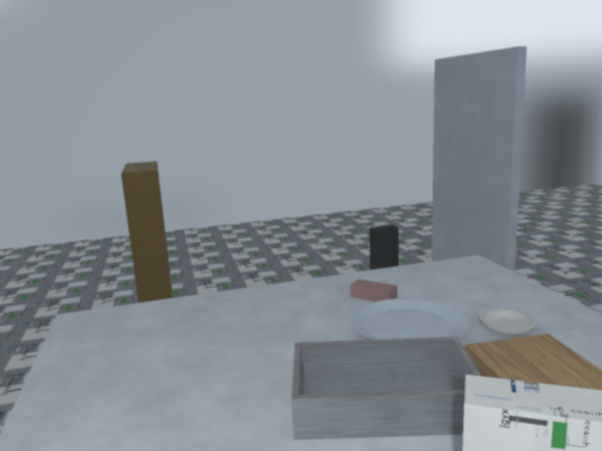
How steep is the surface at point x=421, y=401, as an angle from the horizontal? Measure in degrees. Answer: 90
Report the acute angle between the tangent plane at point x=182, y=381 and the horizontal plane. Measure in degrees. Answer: 0
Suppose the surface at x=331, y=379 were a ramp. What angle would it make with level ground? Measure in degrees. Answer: 0
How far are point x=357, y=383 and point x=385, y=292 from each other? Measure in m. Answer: 0.276
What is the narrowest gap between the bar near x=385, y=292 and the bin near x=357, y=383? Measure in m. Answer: 0.228
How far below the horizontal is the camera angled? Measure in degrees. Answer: 14
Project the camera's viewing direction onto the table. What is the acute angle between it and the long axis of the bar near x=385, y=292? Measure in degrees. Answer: 57
